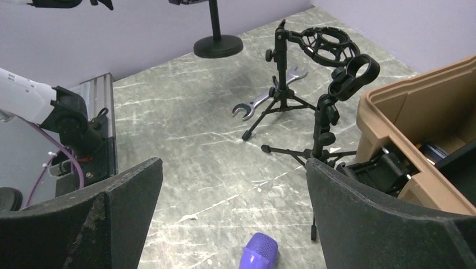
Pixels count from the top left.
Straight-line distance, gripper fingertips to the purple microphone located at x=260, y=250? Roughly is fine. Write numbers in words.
two hundred thirty-eight millimetres
